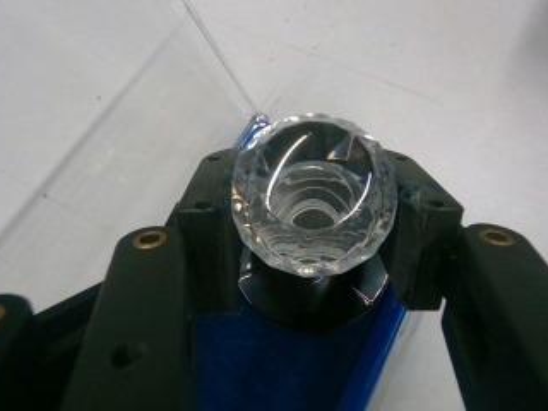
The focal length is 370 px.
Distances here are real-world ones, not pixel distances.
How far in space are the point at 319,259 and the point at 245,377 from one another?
0.058m

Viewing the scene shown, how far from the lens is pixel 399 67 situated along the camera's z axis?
176 millimetres

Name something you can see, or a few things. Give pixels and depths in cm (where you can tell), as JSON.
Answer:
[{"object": "clear faceted glass knob", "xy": [314, 196]}, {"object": "blue insert", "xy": [283, 363], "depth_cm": 12.5}]

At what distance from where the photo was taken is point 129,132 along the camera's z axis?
0.569ft

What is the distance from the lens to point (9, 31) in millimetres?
203

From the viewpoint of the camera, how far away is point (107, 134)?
0.571ft

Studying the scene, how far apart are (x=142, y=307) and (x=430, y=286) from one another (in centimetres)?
6.4

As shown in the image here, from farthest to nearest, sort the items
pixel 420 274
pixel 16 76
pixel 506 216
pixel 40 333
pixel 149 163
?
pixel 16 76
pixel 149 163
pixel 506 216
pixel 420 274
pixel 40 333

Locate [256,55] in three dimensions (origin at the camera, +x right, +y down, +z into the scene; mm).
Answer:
(-9, -75, 184)

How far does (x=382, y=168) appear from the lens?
0.322 ft

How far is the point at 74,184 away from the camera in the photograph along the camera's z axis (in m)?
0.166

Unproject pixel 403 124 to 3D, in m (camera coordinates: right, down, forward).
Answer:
(0.058, -0.037, 0.164)

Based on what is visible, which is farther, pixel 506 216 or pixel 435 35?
pixel 435 35

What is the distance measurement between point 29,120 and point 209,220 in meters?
0.149

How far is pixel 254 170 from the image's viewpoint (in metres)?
0.102

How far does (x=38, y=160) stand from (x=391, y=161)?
156mm

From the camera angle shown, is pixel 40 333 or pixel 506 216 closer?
pixel 40 333

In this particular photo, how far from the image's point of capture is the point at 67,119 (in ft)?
0.587
